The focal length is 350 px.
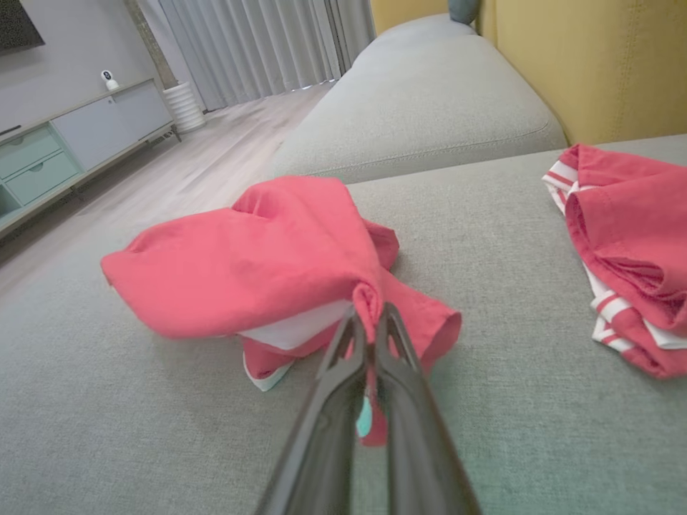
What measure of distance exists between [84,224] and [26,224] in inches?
22.92

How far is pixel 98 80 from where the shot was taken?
2837 mm

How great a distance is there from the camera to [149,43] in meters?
3.064

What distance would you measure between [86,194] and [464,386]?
2.978 metres

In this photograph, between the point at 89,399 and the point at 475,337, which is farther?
the point at 89,399

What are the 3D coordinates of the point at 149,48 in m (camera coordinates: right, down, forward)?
(-1.594, -1.713, 3.080)

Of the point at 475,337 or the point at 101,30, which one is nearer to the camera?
the point at 475,337

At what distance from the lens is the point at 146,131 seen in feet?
9.025

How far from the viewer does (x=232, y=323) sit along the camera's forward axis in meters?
0.156

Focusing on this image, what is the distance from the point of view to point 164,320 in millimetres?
174

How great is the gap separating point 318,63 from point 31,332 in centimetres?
371.1

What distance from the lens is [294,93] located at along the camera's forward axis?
355.8 cm

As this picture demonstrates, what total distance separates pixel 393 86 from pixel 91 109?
7.702 ft

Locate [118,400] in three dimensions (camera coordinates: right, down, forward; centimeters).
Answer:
(-15.8, 10.1, 24.7)

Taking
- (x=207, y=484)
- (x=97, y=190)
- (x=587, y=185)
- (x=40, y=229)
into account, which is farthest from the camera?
(x=97, y=190)

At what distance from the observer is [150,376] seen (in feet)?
0.834

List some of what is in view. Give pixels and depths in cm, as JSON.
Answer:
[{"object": "low pale grey-green cabinet", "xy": [16, 172], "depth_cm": 191.5}, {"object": "garment", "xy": [252, 265], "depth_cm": 16.6}]

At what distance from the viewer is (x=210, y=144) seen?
2679mm
